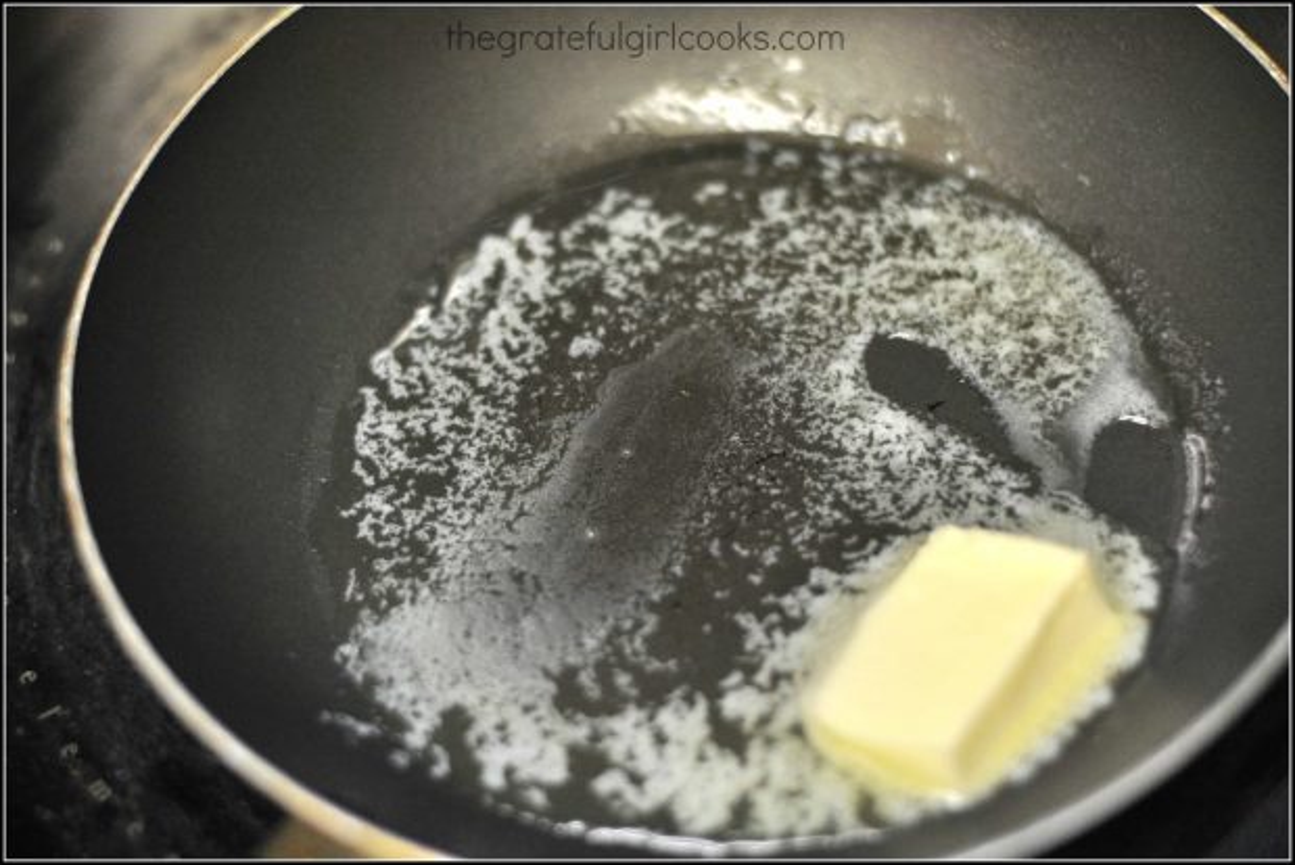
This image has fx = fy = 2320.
How far away from the viewer does the spot at 1143,32 sit?
[A] 16.2 inches
[B] 8.8 inches
Answer:
A
How far does the spot at 456,63 lie from the point of view of this shot?
[A] 37.7 inches
[B] 17.5 inches
[C] 8.1 inches
Answer:
B
Which sits closer to the camera, the pat of butter or the spot at 328,262, in this frame?
[A] the pat of butter
[B] the spot at 328,262
Answer:
A
Not the pixel distance, the real one: how far is the pat of butter at 963,665 from the spot at 1143,32?
[A] 5.5 inches
[B] 8.9 inches
Answer:
A
Tell me if the spot at 523,579 is nearer to the camera than 40 inches.
[A] No
[B] Yes
Answer:
B
Give me the direct distance from the spot at 328,262 to the spot at 523,579.
[A] 1.0 inches
[B] 1.8 inches
[C] 3.3 inches
Answer:
C
